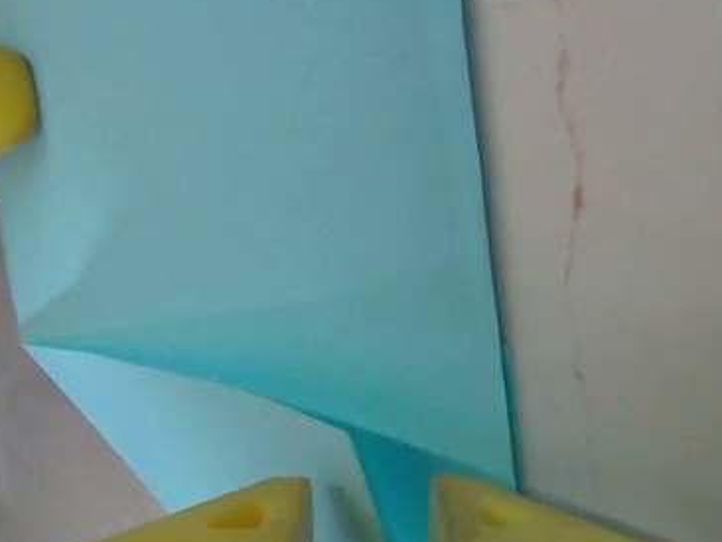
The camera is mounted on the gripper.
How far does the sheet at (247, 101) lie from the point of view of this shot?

From where the picture was taken, the sheet at (247, 101) is about 11.8 centimetres away.

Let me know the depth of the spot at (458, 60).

The depth of the spot at (458, 60) is 10.2 centimetres.

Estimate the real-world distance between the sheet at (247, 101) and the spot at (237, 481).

Between the sheet at (247, 101) and the spot at (237, 481), the distance is 6.6 centimetres.

